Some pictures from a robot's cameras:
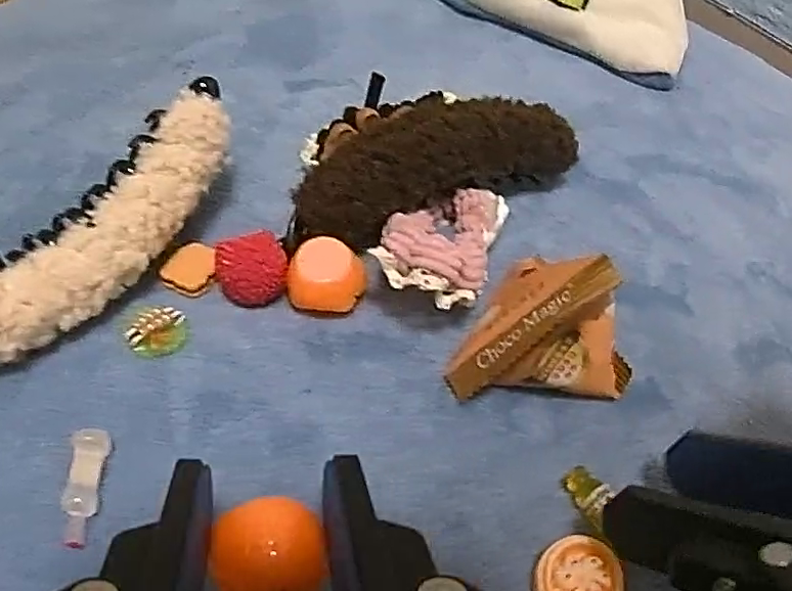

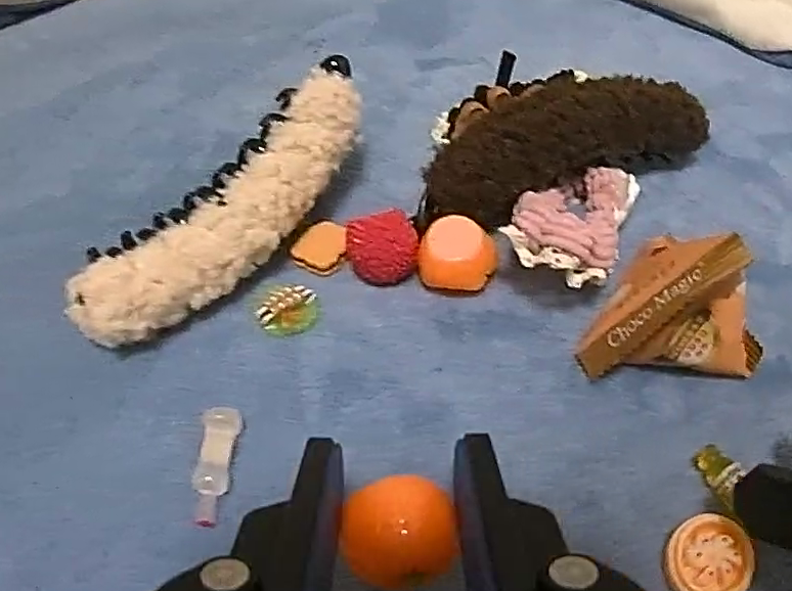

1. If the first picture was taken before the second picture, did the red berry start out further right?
no
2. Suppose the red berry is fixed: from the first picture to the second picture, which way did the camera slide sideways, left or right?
left
